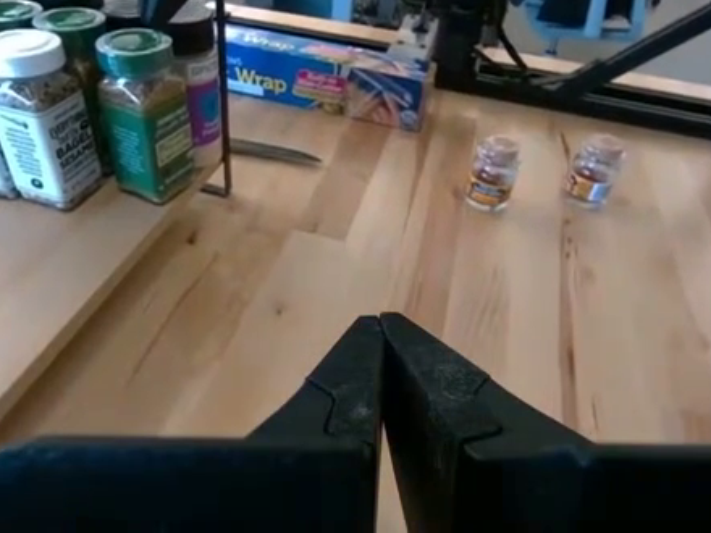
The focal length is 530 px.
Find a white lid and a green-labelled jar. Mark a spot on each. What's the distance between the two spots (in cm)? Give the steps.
White lid: at (21, 54), depth ~ 28.8 cm
Green-labelled jar: at (144, 102), depth ~ 31.6 cm
Difference across the image ~ 6.3 cm
Depth difference = 31.6 - 28.8 = 2.8 cm
Straight-line distance = sqrt(difference across the image**2 + depth difference**2) = sqrt(6.3**2 + 2.8**2) = 6.9 cm
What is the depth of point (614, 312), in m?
0.379
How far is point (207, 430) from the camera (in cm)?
28.9
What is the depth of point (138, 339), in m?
0.333
